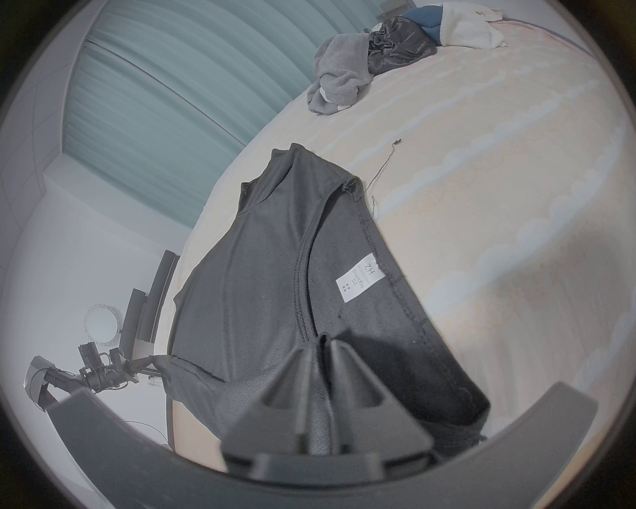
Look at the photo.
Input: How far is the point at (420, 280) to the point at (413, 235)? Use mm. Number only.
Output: 29
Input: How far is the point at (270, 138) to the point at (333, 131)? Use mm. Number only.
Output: 454
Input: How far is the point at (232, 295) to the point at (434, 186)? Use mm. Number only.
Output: 244
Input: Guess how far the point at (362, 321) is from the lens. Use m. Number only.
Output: 0.097
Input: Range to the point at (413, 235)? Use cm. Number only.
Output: 9.9
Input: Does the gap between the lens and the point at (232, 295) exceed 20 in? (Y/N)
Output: N.
